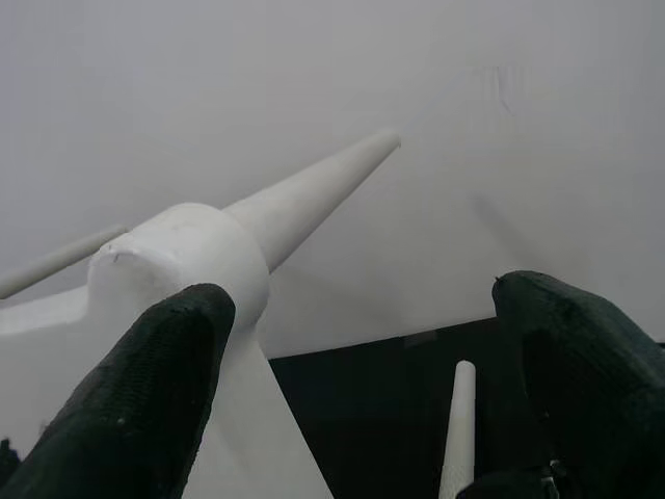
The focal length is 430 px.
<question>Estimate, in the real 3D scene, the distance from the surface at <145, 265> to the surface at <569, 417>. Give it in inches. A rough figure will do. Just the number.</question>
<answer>4</answer>
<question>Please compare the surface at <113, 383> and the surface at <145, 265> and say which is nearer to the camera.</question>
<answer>surface at <113, 383></answer>
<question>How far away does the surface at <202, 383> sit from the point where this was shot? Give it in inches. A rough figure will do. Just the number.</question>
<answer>3</answer>
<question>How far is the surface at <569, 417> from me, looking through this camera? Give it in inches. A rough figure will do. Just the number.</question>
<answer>3</answer>
